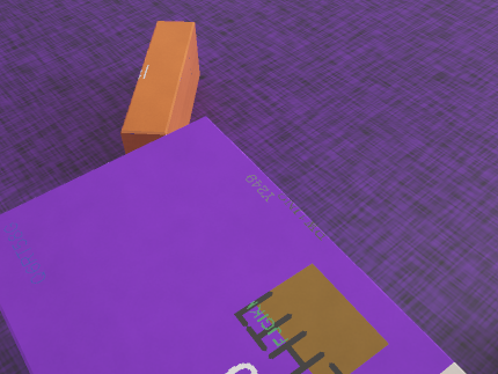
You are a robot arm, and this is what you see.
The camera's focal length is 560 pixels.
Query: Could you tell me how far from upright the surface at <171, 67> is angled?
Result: Approximately 90 deg
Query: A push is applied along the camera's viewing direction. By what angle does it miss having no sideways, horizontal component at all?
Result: Approximately 41 deg
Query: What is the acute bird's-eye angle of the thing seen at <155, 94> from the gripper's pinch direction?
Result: Approximately 83 deg
